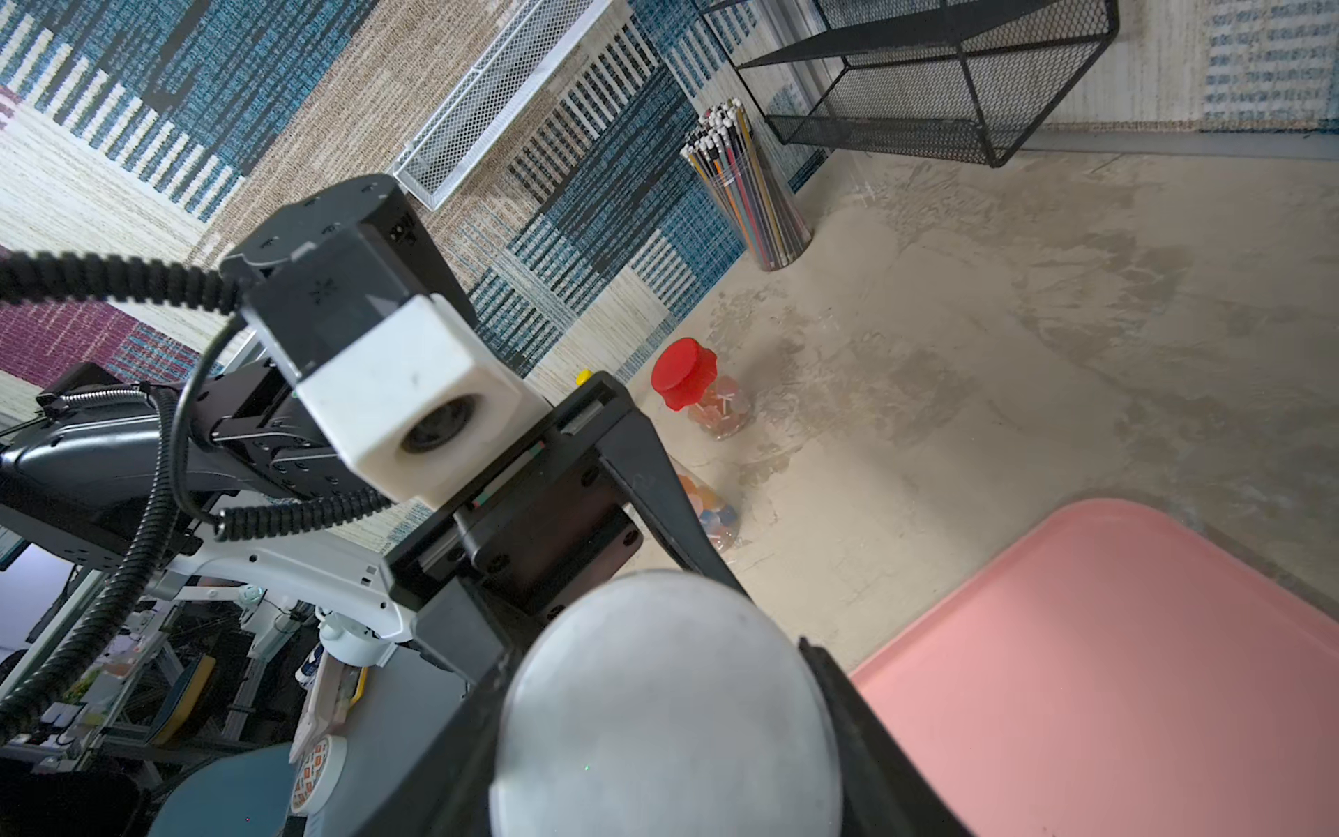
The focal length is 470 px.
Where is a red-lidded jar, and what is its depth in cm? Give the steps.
Location: (694, 390)
Opposite edges: (666, 348), (734, 433)
Size in pixels = sqrt((734 - 666)^2 + (433 - 348)^2) = 109 px
Real size: about 11.6 cm
Depth = focal length * real size / size in pixels = 470 * 11.6 / 109 = 50.0 cm
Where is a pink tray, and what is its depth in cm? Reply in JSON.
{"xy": [1113, 690], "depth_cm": 24.6}
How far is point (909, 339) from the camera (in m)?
0.446
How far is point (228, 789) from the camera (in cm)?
112.1
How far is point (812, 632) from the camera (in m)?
0.364
